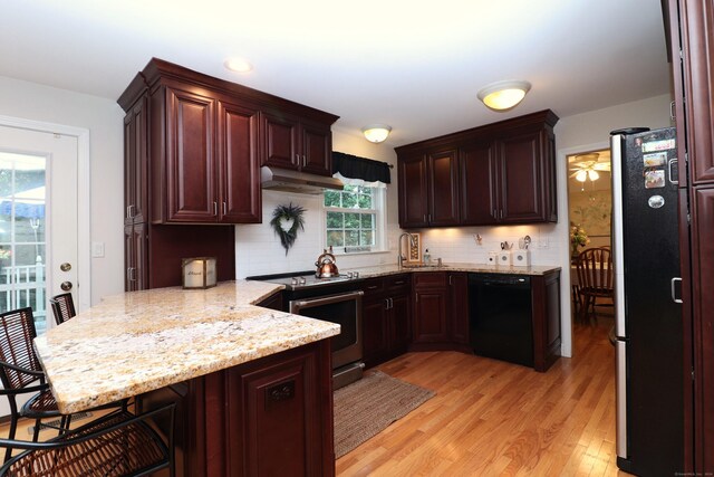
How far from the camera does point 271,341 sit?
1148mm

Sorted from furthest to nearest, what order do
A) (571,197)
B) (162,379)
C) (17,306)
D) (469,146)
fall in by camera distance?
1. (571,197)
2. (469,146)
3. (17,306)
4. (162,379)

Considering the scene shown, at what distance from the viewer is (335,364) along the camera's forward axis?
2.94 metres

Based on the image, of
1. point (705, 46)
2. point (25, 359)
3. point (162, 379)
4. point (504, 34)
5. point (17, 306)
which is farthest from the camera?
point (17, 306)

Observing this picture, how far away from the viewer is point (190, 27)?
1.94 meters

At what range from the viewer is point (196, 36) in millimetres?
2021

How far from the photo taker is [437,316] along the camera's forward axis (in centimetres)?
387

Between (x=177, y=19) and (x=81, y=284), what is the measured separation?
2.11 meters

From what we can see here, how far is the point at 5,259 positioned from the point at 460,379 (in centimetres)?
364

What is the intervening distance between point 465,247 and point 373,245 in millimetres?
1161

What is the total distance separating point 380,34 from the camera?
81.0 inches

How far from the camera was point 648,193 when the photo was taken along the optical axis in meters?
1.73

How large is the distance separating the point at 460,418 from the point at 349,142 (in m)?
2.99

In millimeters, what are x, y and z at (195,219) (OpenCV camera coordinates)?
(-1151, -135, 2486)

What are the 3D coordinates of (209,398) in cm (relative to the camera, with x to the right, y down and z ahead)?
(-45, 48, 106)

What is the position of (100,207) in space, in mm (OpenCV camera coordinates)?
(-2060, -251, 2803)

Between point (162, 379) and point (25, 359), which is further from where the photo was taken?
point (25, 359)

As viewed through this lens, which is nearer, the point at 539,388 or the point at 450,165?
the point at 539,388

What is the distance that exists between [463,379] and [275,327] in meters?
2.36

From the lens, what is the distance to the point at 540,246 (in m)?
3.83

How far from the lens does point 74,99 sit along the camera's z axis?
8.86ft

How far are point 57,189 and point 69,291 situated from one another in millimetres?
779
